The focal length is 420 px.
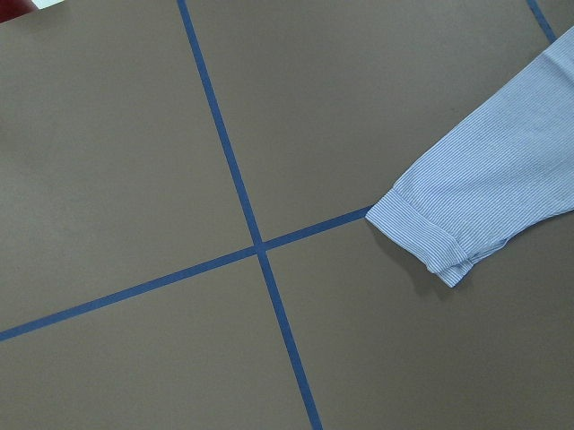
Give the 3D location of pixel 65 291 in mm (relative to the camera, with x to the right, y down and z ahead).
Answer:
(-244, 82, 457)

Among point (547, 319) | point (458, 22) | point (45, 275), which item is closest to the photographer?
point (547, 319)

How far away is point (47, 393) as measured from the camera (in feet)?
1.427

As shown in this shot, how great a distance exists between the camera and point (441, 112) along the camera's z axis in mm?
475

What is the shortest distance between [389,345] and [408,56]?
1.081 ft

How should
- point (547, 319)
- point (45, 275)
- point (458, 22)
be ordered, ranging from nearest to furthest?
point (547, 319), point (45, 275), point (458, 22)

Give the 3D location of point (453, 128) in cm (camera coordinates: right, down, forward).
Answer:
(18.6, -10.0, 46.8)

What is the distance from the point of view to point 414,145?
0.468 m

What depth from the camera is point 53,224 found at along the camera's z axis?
0.476 meters

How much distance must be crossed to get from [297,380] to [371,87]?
335mm

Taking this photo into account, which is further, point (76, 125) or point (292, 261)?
point (76, 125)

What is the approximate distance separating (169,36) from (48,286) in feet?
1.084

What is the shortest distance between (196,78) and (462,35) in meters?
0.321

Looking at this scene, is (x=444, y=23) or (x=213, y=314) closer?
(x=213, y=314)

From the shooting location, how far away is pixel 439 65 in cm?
48.7

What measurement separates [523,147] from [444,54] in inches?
5.57

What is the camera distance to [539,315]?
417mm

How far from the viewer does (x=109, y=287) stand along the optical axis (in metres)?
0.455

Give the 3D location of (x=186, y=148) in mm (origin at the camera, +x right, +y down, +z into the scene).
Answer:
(-118, -81, 485)

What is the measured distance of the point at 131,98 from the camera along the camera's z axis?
50.5 centimetres

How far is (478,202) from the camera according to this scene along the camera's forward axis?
447mm

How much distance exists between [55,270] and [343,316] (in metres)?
0.321
